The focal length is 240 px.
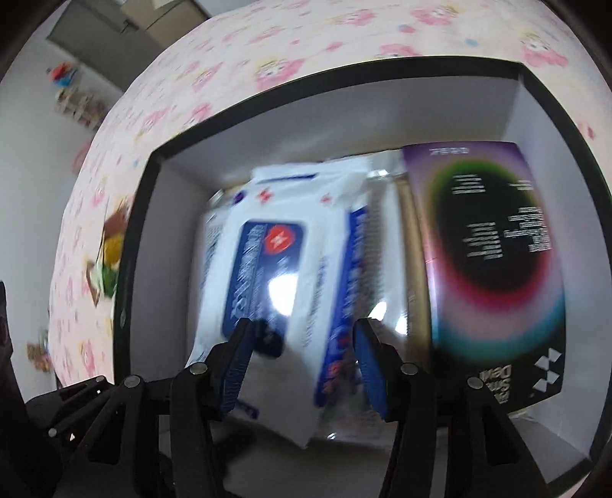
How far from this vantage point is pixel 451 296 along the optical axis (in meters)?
0.109

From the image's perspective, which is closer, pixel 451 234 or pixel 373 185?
pixel 451 234

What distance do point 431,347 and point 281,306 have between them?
8.6 centimetres

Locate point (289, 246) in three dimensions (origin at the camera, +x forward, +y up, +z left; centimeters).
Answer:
(12.6, 0.9, 0.8)

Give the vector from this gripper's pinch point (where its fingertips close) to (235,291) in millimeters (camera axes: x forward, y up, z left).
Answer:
(4, 20, 41)

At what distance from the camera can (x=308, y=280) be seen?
0.389ft

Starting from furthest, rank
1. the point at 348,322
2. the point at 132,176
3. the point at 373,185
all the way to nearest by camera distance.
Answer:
the point at 132,176, the point at 373,185, the point at 348,322

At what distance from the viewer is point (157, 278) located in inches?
6.21

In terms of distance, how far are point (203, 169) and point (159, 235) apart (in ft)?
0.216

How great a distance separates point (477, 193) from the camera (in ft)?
0.368

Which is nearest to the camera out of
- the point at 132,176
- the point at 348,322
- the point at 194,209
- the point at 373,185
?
the point at 348,322

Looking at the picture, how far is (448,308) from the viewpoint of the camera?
0.108 meters

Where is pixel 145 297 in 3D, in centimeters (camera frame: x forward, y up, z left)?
(14.4, -2.6, 11.8)

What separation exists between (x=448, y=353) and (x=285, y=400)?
0.092m

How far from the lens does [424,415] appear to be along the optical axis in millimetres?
51

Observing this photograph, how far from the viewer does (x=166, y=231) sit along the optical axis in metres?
0.169

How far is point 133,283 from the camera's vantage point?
0.136m

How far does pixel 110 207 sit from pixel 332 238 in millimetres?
478

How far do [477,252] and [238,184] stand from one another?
192 millimetres

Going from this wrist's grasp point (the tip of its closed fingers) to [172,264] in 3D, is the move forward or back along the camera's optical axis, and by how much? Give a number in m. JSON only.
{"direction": "forward", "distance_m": 0.044}

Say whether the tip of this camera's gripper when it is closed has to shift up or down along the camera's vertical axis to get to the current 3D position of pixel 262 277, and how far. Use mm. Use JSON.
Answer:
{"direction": "up", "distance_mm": 28}

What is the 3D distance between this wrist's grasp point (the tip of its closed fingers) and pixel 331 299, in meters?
0.027

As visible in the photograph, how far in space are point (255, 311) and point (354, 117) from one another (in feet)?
0.436

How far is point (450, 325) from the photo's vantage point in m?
0.105

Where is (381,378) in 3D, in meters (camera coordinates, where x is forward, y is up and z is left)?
(0.071, -0.040, -0.027)

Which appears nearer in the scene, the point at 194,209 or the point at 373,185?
the point at 373,185

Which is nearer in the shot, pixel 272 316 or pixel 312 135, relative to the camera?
pixel 272 316
